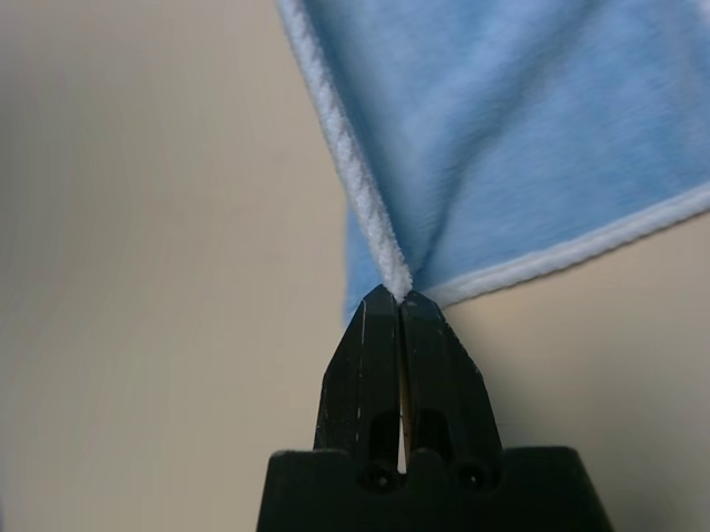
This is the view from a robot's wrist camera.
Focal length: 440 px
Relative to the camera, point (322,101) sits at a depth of 15.8 centimetres.
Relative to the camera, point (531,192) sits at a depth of 15.2 centimetres.
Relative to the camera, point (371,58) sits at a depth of 16.9 centimetres.
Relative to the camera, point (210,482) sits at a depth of 16.1 centimetres.
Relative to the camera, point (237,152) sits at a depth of 19.1 centimetres.
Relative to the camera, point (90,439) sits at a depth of 17.0 centimetres.
